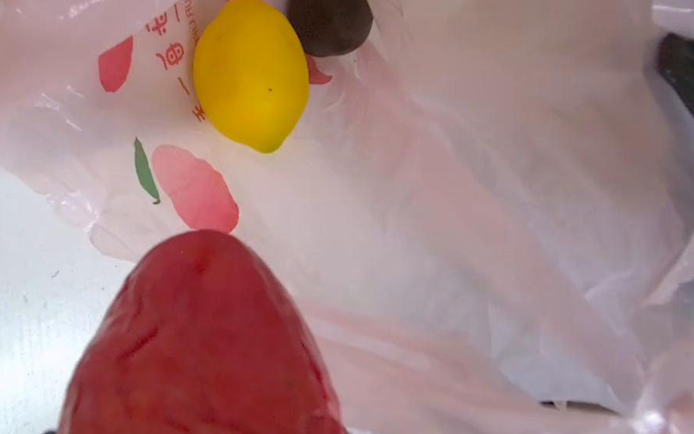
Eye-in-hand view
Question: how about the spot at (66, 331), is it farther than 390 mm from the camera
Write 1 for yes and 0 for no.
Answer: 0

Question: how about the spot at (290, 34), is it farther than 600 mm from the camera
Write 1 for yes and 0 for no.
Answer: 0

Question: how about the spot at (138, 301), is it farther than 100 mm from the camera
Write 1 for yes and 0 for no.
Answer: 0

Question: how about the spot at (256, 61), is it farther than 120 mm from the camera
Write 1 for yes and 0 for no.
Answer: 1

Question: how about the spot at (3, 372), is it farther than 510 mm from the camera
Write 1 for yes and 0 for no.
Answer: 0

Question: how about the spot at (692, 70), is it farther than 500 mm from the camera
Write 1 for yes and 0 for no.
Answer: 0

